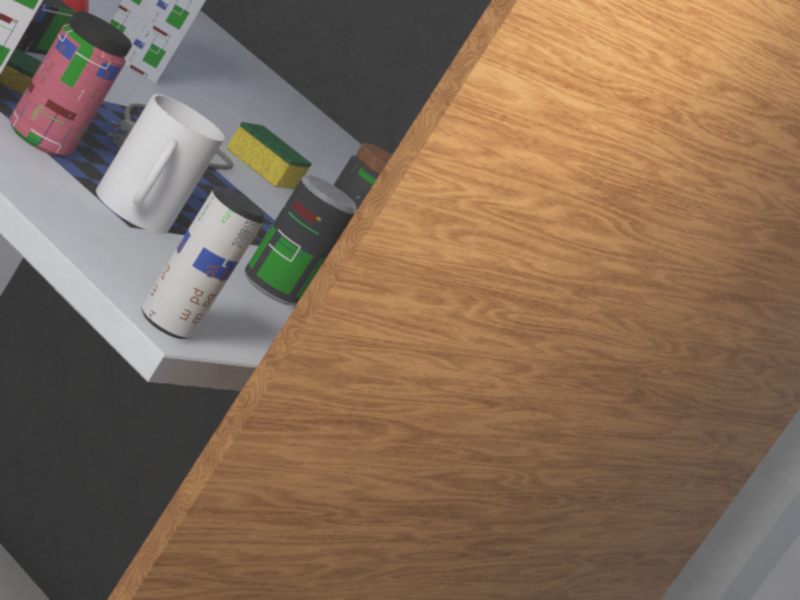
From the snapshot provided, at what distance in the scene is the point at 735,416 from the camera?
2427mm

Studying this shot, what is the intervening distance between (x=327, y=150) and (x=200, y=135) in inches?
32.65

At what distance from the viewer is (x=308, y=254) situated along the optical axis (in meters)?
2.018

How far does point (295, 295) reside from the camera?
6.688 ft

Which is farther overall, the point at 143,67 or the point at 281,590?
the point at 143,67

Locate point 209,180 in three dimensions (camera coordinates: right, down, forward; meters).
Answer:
(-0.219, -0.138, 2.292)

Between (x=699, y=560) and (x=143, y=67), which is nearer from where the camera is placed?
(x=143, y=67)

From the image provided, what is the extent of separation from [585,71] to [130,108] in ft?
2.673

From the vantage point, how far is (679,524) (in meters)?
2.522

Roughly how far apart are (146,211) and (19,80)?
0.892 feet

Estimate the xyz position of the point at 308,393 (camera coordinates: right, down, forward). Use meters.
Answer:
(-0.078, 0.079, 1.692)

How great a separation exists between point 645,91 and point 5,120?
67.9cm

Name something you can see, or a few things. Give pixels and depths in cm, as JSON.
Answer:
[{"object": "jar", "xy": [70, 84], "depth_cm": 199.5}, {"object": "can", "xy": [300, 240], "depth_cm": 201.1}]

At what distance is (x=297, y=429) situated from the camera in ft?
5.631

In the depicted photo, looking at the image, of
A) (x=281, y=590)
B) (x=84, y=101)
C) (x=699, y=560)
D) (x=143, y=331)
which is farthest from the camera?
(x=699, y=560)

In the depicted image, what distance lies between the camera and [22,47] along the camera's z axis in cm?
231.1

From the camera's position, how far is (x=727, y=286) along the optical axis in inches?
85.40

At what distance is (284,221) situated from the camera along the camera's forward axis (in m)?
2.019
